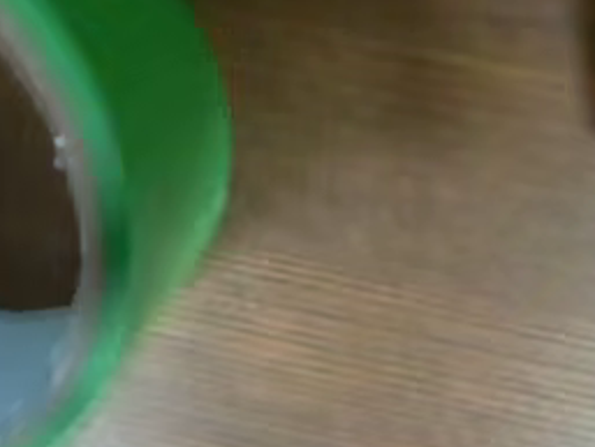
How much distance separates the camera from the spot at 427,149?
Approximately 13.6 centimetres.
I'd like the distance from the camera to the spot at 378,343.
Close to 15.0 centimetres.
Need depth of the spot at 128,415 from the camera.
16.5 centimetres from the camera.
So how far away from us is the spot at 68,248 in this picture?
15.3 centimetres or so.
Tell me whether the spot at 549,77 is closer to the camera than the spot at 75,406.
no
